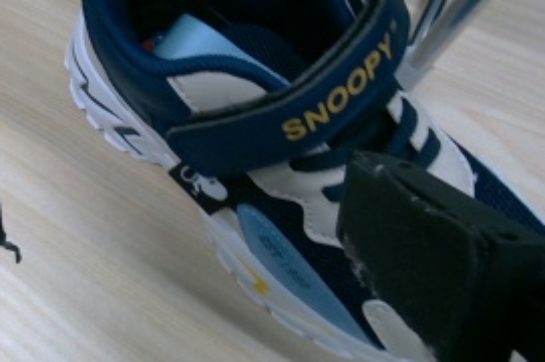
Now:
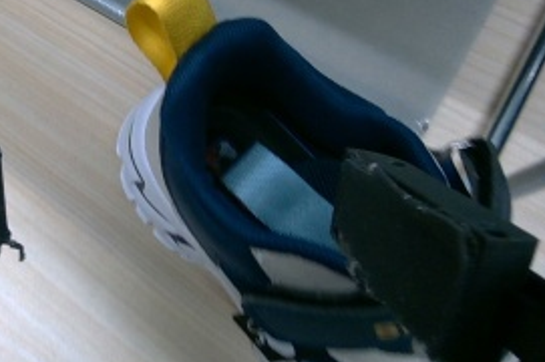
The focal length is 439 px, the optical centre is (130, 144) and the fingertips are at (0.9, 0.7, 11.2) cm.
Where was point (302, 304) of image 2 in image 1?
[216, 119]
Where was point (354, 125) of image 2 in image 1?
out of view
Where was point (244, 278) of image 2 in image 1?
[169, 119]
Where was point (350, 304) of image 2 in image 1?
[260, 105]
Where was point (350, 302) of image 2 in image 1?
[259, 104]
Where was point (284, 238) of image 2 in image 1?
[195, 59]
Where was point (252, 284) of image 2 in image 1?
[176, 121]
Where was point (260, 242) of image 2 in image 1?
[175, 69]
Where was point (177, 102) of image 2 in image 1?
out of view
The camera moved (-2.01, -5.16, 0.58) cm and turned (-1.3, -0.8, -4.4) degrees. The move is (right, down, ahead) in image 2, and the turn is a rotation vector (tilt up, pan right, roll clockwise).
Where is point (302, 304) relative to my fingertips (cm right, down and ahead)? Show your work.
Same point in image 1: (216, 119)
Lens distortion: small
Without the rotation = (216, 119) rotated by (1.3, 0.8, 4.4) degrees = (225, 116)
Disparity in y = 116 - 304 = -188 px
Pixels from centre = 116 - 144 = -28 px
Depth = (focal length * move down - pixels from centre * move ahead) / disparity = (439 * (-5.16) - (-28) * 0.58) / (-188) = (-2265.24 - (-16.24)) / (-188) = -2249 / (-188) = 12.0 cm
Right of the camera = (x - centre x) * depth / focal length = (302 - 130) * 12.0 / 439 = 4.7 cm
Down from the camera = (y - centre y) * depth / focal length = (304 - 144) * 12.0 / 439 = 4.4 cm
Offset = (right, down, depth) - fingertips = (4.7, 4.4, 12.0) - (0.9, 0.7, 11.2) = (3.8, 3.7, 0.8) cm
Between the fingers? no
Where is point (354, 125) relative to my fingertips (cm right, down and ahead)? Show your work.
Same point in image 1: out of view, so can't triangulate
Depth ≈ 14.4 cm
Right of the camera = (x - centre x) * depth / focal length = (354 - 130) * 14.4 / 439 = 7.3 cm
Down from the camera = (y - centre y) * depth / focal length = (125 - 144) * 14.4 / 439 = -0.6 cm
Offset = (right, down, depth) - fingertips = (7.3, -0.6, 14.4) - (0.9, 0.7, 11.2) = (6.4, -1.3, 3.2) cm
Between the fingers? no
